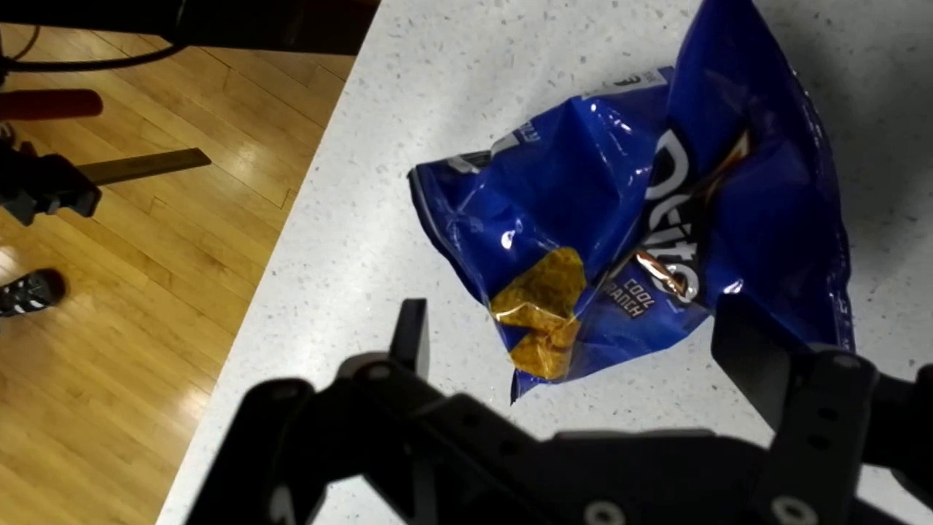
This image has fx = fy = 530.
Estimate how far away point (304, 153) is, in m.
1.252
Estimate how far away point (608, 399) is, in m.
0.256
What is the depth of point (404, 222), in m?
0.252
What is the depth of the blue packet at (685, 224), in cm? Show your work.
Physical size ≈ 12.1 cm
Edges: (496, 323), (829, 149)
Apparent size = sqrt((829 - 496)^2 + (323 - 149)^2) = 376 px
Depth = focal length * physical size / apparent size = 530 * 12.1 / 376 = 17.1 cm
